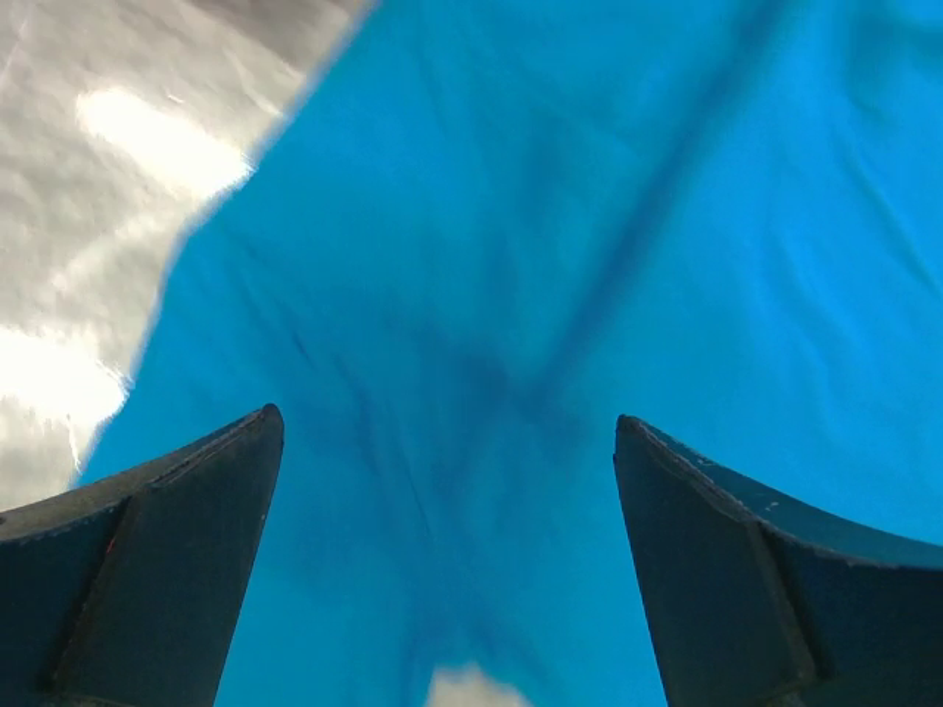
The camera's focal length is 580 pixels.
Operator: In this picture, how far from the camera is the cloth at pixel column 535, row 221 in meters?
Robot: The cloth sits about 0.239 meters away.
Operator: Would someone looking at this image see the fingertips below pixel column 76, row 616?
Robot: No.
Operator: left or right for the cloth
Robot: Pretty sure it's right.
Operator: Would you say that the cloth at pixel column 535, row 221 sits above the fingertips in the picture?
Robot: Yes.
